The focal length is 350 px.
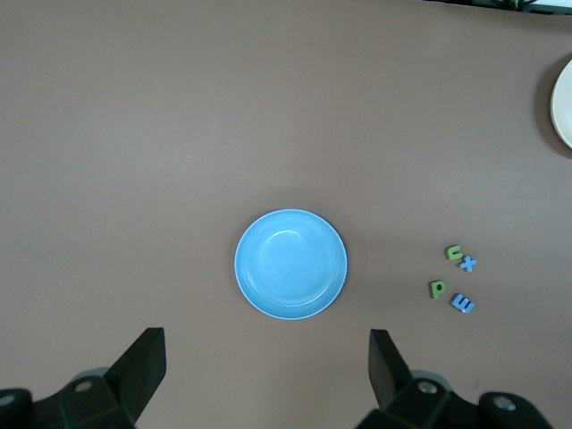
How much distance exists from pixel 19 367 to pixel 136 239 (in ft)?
1.11

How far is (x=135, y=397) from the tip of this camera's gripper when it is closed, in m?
0.06

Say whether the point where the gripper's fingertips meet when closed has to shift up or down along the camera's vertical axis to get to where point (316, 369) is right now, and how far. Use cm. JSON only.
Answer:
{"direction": "down", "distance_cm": 22.3}

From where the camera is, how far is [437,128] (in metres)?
0.62

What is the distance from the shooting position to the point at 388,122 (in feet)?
2.04

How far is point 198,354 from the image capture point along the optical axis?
65.2 centimetres

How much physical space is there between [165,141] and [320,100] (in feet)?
0.95

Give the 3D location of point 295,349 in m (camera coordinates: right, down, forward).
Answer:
(0.012, 0.247, 0.650)

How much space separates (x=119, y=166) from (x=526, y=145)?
0.74 metres

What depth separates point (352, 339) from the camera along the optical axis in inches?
25.48

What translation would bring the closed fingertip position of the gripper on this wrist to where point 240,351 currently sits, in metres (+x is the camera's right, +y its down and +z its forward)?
(-0.080, 0.189, 0.487)

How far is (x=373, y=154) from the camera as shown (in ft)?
2.05

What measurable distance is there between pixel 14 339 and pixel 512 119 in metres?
1.01

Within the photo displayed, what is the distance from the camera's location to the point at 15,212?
2.091ft

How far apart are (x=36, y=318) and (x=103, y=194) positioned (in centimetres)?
27.2

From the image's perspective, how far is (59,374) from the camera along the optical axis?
0.66m

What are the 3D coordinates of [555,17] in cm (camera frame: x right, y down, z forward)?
(47.0, -35.4, 60.9)

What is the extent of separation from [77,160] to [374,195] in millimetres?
548

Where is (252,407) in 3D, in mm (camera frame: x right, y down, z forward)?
(-69, 361, 658)

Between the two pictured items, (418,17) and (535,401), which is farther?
(535,401)

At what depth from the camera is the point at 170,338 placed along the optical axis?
651 millimetres

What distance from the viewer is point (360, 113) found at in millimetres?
621

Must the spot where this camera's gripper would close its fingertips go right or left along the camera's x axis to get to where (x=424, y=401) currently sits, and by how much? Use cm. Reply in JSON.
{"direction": "right", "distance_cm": 4.9}
